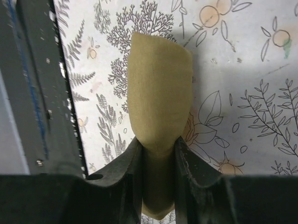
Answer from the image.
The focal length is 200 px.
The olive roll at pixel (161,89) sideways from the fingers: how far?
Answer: Right: 1 millimetre
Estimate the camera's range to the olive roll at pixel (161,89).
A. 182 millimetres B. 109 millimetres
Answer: B
